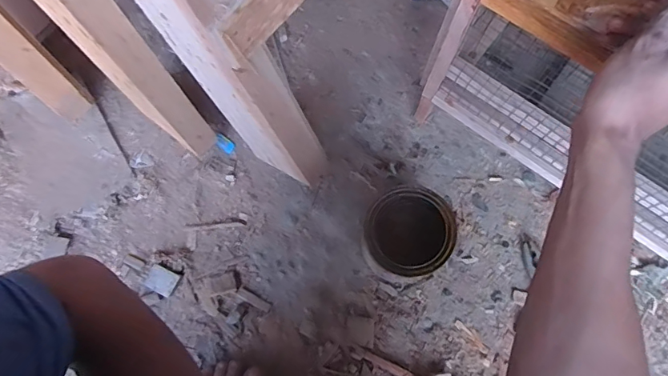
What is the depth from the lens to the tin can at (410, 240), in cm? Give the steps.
Opposite edges: (409, 184), (409, 283)
Actual size across the line of sight ≈ 13.1 cm
Size in the image = 283 - 184 = 99 px
Focal length ≈ 470 px
Depth = focal length · actual size / size in the image = 470 · 13.1 / 99 = 62.2 cm
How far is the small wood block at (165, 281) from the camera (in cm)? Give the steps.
Opposite edges: (146, 273), (176, 288)
Actual size across the line of sight ≈ 4.8 cm
Size in the image = √((176 - 146)² + (288 - 273)²) = 34 px
Depth = focal length · actual size / size in the image = 470 · 4.8 / 34 = 66.4 cm
